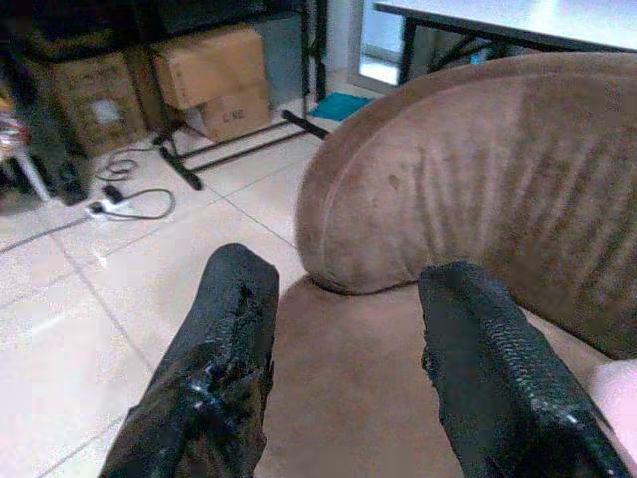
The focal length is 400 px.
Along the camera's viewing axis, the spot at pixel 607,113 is 21.9 inches out.
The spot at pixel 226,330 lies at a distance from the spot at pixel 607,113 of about 26.0 inches.
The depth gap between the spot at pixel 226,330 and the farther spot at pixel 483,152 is 21.4 inches.
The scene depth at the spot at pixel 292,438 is 19.9 inches.
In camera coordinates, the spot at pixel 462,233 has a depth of 26.0 inches.
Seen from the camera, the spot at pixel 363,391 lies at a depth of 21.2 inches.
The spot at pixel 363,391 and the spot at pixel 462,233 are 11.7 inches apart.
